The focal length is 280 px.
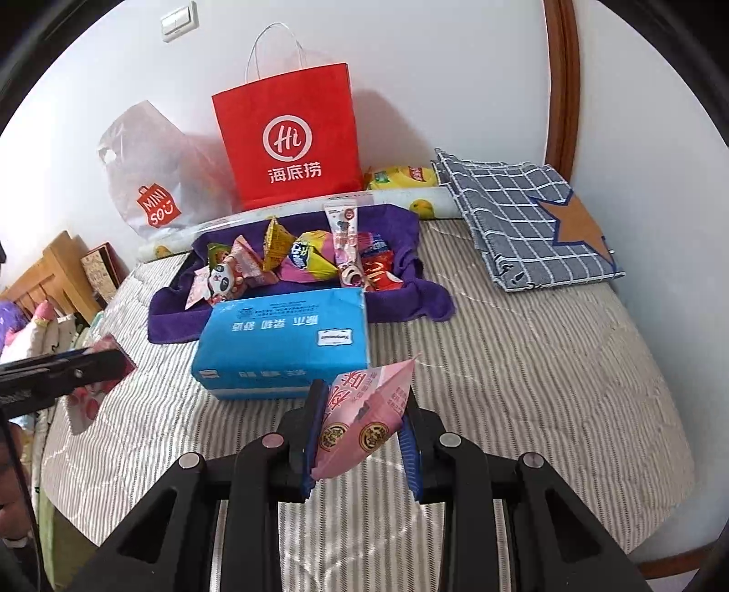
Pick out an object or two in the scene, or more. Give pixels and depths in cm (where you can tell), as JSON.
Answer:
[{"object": "light switch", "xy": [179, 20]}, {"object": "bed", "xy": [523, 364], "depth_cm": 24.6}, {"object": "white wall", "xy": [455, 68]}]

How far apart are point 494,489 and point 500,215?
402 millimetres

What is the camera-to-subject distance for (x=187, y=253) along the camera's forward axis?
47.3cm

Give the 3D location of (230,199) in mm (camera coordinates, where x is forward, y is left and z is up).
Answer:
(486, 256, 235)

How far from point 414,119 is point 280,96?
0.910ft

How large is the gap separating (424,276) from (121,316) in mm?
508

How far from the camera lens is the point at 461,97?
1.365 ft

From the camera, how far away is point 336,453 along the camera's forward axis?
8.2cm

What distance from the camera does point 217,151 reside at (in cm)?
47.9

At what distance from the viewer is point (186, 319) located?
291 mm

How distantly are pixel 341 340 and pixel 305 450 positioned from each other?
14.1 centimetres

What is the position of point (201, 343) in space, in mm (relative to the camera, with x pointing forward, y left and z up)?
(226, 143, -24)

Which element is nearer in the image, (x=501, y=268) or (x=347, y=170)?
(x=501, y=268)

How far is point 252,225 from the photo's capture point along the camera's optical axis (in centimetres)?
42.8

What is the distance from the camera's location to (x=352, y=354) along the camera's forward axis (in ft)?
0.684

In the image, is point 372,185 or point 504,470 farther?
point 372,185

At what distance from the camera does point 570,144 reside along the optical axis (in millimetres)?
405

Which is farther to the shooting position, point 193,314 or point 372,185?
point 372,185
